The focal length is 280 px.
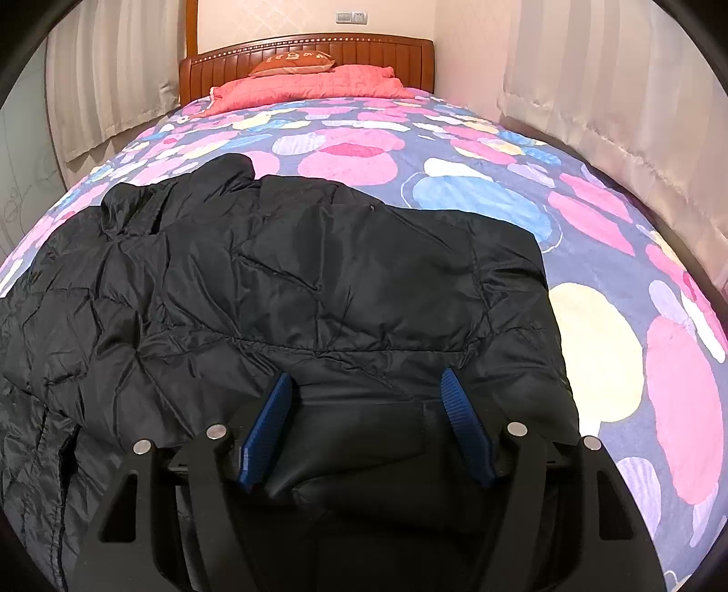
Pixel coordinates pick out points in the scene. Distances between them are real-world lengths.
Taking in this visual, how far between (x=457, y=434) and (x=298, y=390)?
0.07 metres

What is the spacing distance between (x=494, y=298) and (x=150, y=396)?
169 millimetres

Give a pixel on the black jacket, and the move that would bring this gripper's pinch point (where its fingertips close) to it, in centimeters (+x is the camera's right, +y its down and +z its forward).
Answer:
(319, 283), offset (-2.4, -4.8, 0.2)

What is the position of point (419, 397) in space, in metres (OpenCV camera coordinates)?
(0.021, 0.038, 0.110)

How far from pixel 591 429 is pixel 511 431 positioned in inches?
3.45

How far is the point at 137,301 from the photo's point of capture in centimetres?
12.6

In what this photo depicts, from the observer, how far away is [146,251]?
0.15 meters

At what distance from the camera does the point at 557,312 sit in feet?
0.50

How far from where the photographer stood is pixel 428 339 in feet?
0.40

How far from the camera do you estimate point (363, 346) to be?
122 mm

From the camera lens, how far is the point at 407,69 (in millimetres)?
1103

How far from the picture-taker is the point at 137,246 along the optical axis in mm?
156

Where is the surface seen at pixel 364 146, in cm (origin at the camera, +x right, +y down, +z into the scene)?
(-0.4, -22.0, 34.0)

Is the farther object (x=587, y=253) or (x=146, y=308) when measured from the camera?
(x=587, y=253)

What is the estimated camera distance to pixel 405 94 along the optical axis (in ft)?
2.89

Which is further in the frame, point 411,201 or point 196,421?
point 411,201

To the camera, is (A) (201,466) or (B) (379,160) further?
(B) (379,160)

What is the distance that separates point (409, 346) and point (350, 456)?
0.05 m
